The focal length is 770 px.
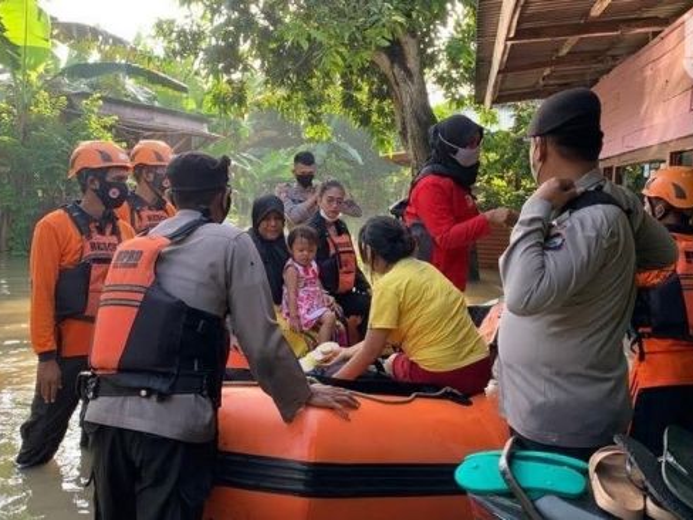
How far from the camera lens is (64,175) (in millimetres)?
16720

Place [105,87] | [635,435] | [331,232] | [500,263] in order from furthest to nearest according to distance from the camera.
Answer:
[105,87] → [331,232] → [635,435] → [500,263]

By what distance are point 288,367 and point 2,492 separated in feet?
8.27

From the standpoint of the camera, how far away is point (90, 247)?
402cm

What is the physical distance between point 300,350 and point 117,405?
2510mm

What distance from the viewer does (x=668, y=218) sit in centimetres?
348

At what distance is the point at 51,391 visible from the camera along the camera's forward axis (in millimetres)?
3981

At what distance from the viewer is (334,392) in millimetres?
3002

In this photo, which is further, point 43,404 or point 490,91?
point 490,91

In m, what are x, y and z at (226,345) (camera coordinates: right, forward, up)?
(-0.42, 2.68, -0.30)

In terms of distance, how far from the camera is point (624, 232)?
6.67ft

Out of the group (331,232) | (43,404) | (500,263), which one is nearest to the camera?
(500,263)

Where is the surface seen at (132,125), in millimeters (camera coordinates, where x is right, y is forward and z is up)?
(-5326, 19109, 3344)

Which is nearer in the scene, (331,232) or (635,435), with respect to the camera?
(635,435)

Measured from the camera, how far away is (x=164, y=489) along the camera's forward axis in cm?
250

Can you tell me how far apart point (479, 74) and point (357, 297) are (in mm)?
2660

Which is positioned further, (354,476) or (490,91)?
(490,91)

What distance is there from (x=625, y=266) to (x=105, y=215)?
2.95m

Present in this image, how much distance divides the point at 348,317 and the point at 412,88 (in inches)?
254

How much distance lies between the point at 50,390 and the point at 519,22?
3.40 m

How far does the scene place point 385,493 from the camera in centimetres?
290

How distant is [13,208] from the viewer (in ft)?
55.7

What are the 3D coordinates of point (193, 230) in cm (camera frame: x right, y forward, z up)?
(-52, 259, 10)
